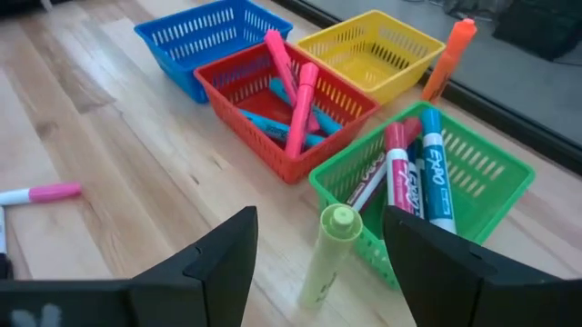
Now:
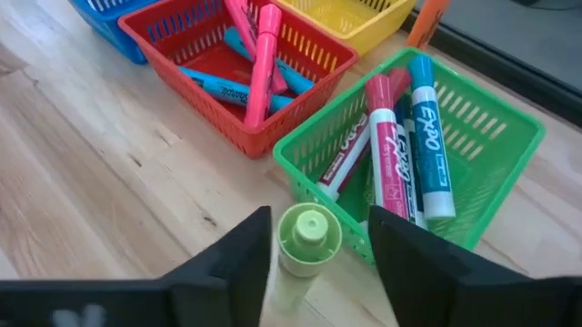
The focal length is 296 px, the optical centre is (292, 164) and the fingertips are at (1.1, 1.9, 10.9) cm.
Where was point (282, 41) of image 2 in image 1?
[317, 91]
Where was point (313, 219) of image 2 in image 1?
[344, 211]
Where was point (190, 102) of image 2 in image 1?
[240, 135]
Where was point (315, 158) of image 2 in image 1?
[340, 186]
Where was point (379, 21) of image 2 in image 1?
[398, 78]
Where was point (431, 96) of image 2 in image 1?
[438, 141]
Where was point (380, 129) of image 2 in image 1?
[394, 165]
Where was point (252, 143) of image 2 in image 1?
[290, 170]
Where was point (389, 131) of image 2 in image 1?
[402, 166]
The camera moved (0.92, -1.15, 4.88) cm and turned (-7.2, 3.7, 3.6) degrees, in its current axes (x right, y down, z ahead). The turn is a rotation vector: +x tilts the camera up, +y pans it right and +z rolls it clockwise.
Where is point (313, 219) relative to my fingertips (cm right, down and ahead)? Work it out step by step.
Match in image 1: (344, 211)
Lens distortion: small
With the camera's turn undone = (344, 211) rotated by (7.2, -3.7, -3.6) degrees = (326, 170)
Disparity in y = 170 - 219 = -49 px
Pixels from centre = 170 - 164 = 6 px
Depth = (focal length × move down - pixels from centre × move ahead) / disparity = (296 × (-1.15) - 6 × 4.88) / (-49) = (-340.4 - 29.28) / (-49) = -369.68 / (-49) = 7.5 cm
Right of the camera = (x - centre x) × depth / focal length = (313 - 292) × 7.5 / 296 = 0.5 cm
Down from the camera = (y - centre y) × depth / focal length = (219 - 164) × 7.5 / 296 = 1.4 cm
From the fingertips = (right, down, depth) - fingertips = (0.5, 1.4, 7.5) - (1.1, 1.9, 10.9) = (-0.6, -0.5, -3.4) cm
If I closed now, would that point be between the fingertips? maybe
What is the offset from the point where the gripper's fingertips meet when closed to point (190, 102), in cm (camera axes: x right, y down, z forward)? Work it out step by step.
Match in image 1: (240, 135)
Lens distortion: small
With the camera's turn undone = (240, 135) rotated by (7.2, -3.7, -3.6) degrees = (216, 100)
Disparity in x = 216 - 190 = 26 px
Pixels from centre = 216 - 292 = -76 px
Depth = (focal length × move right - pixels from centre × move ahead) / disparity = (296 × 0.92 - (-76) × 4.88) / 26 = (272.32 - (-370.88)) / 26 = 643.2 / 26 = 24.7 cm
Right of the camera = (x - centre x) × depth / focal length = (190 - 292) × 24.7 / 296 = -8.5 cm
Down from the camera = (y - centre y) × depth / focal length = (102 - 164) × 24.7 / 296 = -5.2 cm
From the fingertips = (right, down, depth) - fingertips = (-8.5, -5.2, 24.7) - (1.1, 1.9, 10.9) = (-9.6, -7.1, 13.8) cm
If I closed now, would that point be between the fingertips? no
